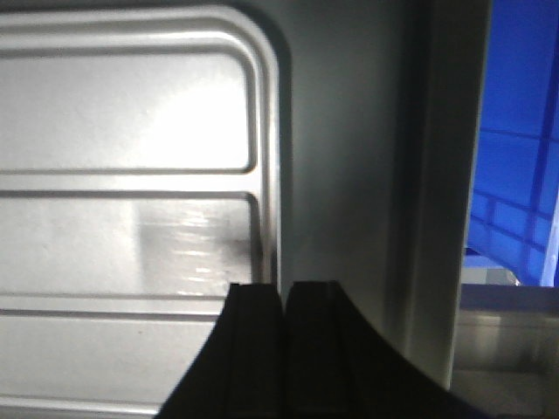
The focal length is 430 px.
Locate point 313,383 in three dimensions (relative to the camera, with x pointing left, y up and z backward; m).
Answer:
(-0.006, -0.034, -0.078)

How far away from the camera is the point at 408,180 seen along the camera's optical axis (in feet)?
0.487

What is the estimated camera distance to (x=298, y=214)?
152mm

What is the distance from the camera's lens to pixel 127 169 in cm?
14.4

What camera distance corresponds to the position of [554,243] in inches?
15.55

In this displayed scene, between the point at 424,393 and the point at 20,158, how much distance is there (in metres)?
0.139

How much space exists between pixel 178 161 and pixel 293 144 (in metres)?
0.039

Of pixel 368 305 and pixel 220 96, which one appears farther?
pixel 368 305

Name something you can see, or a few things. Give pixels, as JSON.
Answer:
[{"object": "blue box", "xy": [515, 132]}]

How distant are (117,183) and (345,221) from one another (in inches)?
3.12

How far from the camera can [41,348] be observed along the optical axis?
166mm

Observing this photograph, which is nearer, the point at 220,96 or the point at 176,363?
the point at 220,96

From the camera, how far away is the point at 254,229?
147mm

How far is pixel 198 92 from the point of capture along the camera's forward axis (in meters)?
0.135

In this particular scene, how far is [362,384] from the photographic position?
0.072 metres

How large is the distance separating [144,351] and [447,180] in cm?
12.3

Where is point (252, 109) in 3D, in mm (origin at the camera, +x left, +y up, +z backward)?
(8, 27, -136)
